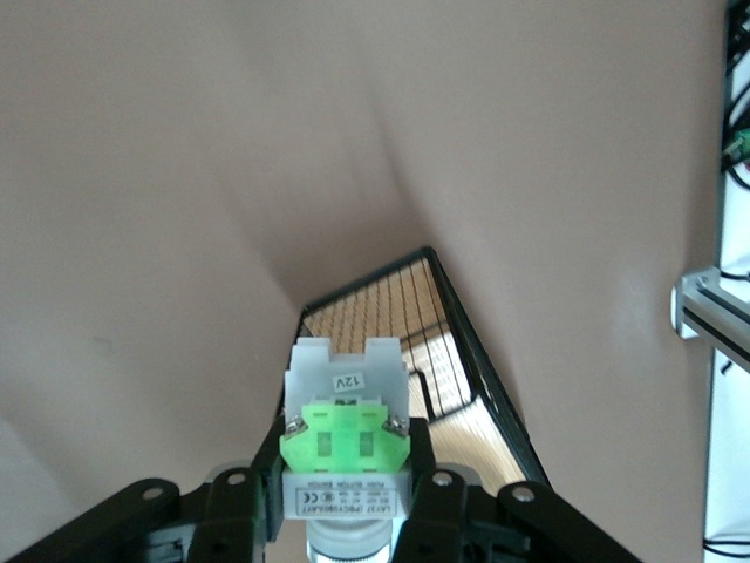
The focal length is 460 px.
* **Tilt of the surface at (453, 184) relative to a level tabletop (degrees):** 0
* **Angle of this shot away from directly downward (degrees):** 23
